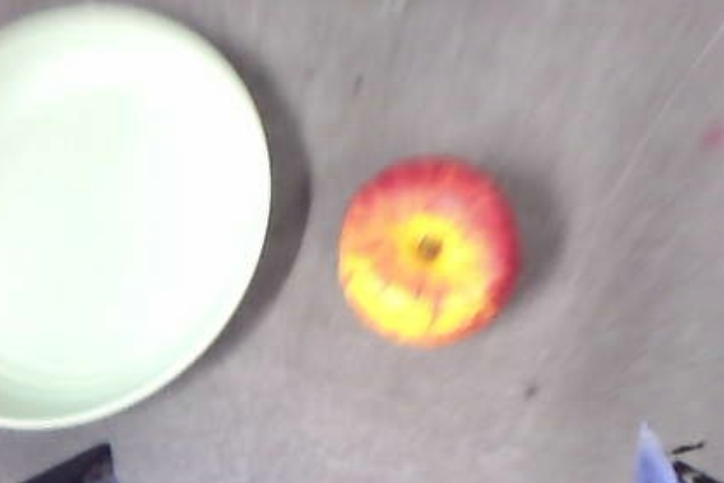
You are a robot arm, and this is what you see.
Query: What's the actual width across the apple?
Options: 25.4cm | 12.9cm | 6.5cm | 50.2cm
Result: 6.5cm
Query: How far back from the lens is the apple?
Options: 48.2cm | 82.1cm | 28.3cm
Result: 28.3cm
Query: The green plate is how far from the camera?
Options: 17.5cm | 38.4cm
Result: 38.4cm
